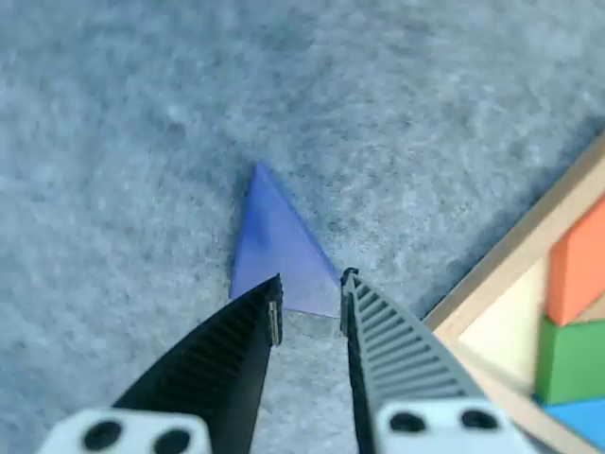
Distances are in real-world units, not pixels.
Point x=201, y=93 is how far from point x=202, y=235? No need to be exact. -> ~0.05 meters
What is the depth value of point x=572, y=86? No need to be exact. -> ~0.13 meters
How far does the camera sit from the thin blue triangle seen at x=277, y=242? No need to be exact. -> ~0.14 meters
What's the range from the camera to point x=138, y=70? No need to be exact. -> ~0.12 meters
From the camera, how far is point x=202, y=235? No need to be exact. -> ~0.14 meters
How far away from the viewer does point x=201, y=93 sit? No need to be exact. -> ~0.13 meters
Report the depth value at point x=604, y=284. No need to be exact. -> ~0.14 meters
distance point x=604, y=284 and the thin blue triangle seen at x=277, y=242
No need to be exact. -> ~0.11 meters
